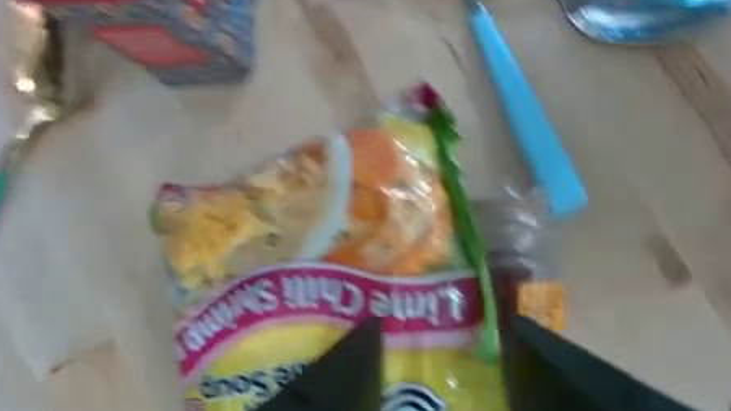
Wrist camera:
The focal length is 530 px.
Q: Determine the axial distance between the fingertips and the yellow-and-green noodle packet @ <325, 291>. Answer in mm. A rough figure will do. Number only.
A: 47
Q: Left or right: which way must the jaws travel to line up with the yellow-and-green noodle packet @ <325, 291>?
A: left
